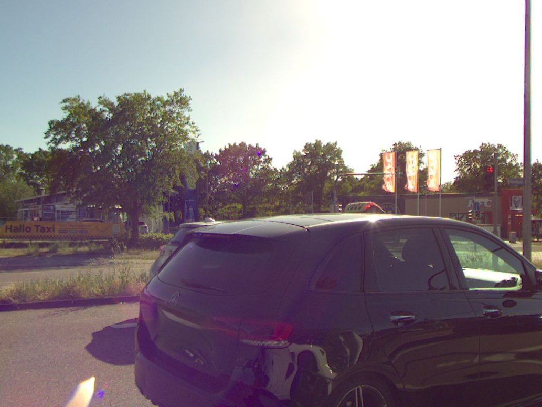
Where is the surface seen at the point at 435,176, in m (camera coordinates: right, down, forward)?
(15.93, -2.56, 53.16)

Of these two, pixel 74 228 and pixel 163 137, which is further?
pixel 74 228

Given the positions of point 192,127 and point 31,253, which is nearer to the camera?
point 31,253

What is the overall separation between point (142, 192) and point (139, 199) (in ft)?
5.96

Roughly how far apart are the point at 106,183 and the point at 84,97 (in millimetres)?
4390

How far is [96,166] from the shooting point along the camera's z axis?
90.1 ft

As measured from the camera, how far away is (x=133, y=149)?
1059 inches

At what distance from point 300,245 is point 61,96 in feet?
83.2

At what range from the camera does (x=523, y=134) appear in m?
17.9

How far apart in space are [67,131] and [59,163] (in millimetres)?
1572

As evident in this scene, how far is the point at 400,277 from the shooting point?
331 cm

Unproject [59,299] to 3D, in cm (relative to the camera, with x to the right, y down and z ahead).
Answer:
(-344, 150, 804)

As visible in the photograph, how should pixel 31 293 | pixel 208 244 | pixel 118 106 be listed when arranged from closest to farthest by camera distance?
pixel 208 244 < pixel 31 293 < pixel 118 106

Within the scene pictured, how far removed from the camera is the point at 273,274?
324 centimetres

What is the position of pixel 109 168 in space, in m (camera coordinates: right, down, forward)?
(-9.25, -1.93, 28.76)

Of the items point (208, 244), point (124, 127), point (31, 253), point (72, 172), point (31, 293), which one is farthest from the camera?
point (124, 127)

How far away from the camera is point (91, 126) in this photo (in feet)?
81.1

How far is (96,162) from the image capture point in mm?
27702

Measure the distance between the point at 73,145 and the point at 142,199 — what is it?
16.4 ft

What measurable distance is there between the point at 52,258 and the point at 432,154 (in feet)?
137

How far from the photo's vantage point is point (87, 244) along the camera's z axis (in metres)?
25.1

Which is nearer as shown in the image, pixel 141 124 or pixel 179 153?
pixel 141 124

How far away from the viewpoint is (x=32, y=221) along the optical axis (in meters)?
28.7
